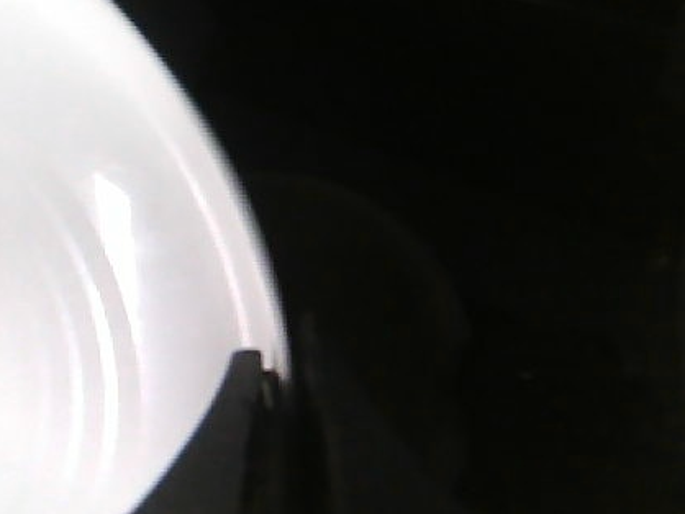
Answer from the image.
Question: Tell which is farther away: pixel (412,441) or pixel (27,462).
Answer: pixel (412,441)

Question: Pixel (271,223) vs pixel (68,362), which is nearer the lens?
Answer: pixel (68,362)

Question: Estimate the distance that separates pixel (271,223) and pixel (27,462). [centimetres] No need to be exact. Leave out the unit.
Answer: 11

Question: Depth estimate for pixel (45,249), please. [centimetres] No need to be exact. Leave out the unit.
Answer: 13

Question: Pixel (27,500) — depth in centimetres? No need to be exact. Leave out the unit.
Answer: 14

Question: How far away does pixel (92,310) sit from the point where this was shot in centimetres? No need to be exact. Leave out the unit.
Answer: 13

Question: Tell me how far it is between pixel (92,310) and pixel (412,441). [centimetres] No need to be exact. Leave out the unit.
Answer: 11

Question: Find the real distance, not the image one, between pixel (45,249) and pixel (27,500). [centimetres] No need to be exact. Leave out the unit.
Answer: 4

